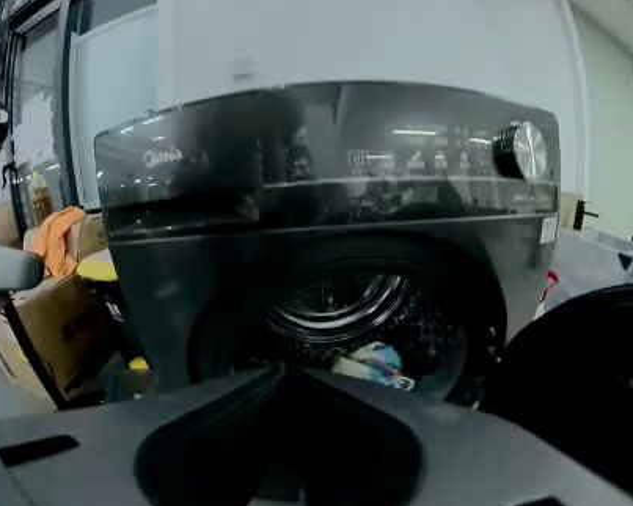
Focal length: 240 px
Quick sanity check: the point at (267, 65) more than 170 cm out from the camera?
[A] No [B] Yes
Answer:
A
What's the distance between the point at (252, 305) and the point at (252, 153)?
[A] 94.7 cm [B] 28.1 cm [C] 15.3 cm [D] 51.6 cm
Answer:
C
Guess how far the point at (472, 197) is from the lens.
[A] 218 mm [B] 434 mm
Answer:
A
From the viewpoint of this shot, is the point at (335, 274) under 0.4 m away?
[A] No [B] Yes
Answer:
B
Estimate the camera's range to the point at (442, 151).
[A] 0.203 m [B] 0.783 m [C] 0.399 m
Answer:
A
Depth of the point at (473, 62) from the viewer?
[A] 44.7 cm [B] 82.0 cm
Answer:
B
